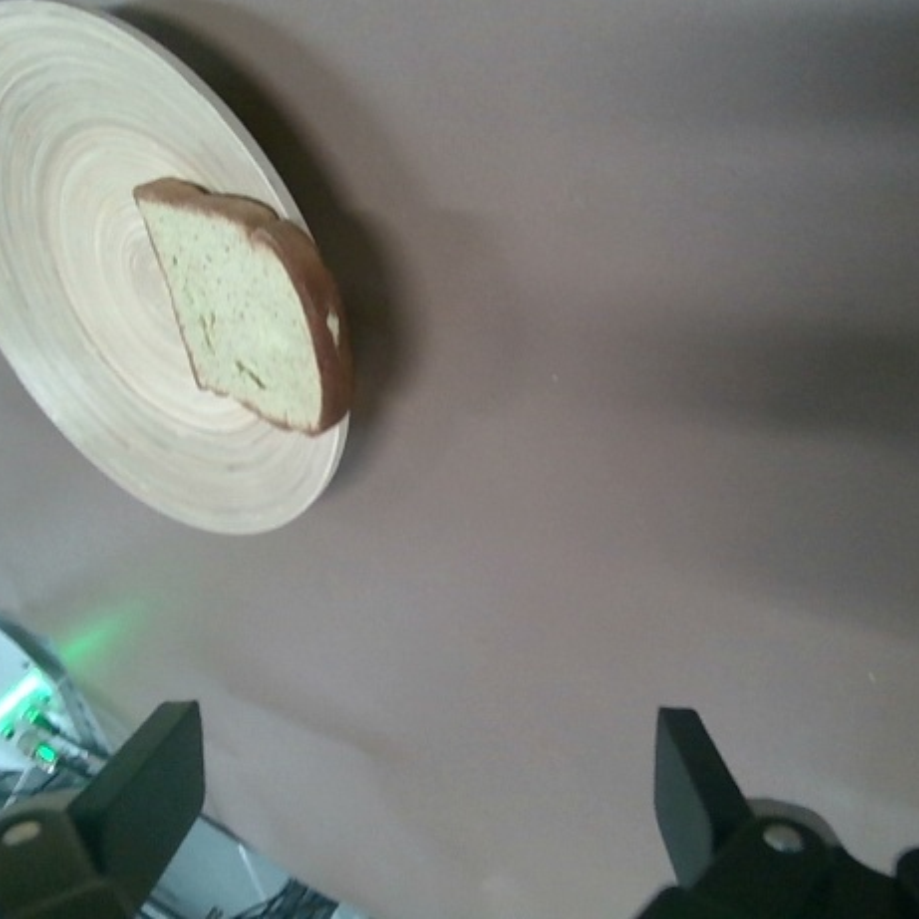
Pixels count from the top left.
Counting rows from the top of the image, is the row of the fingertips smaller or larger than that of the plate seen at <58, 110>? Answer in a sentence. The row number is larger for the fingertips.
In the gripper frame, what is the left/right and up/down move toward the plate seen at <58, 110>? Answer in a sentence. It's 8.4 inches left and 8.1 inches up.
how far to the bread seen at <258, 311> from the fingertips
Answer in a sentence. The gap is 9.6 inches.
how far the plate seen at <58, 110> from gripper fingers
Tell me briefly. 15.7 inches in a straight line.
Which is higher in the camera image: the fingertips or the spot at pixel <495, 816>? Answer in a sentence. In the camera image, the fingertips appear higher than the spot at pixel <495, 816>.
